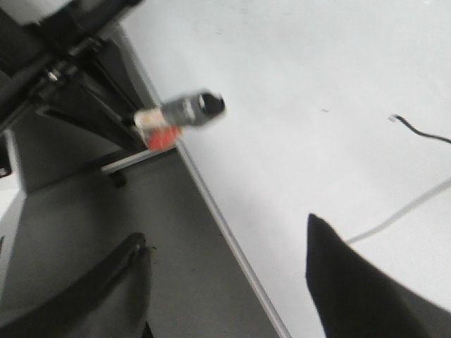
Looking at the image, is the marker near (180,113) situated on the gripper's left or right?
left

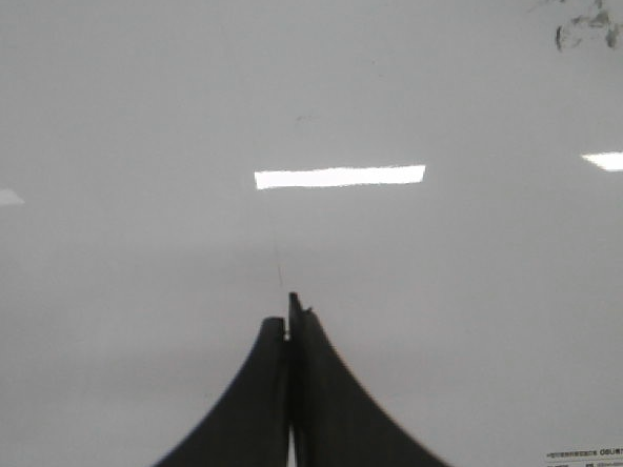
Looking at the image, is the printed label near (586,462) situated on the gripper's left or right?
right

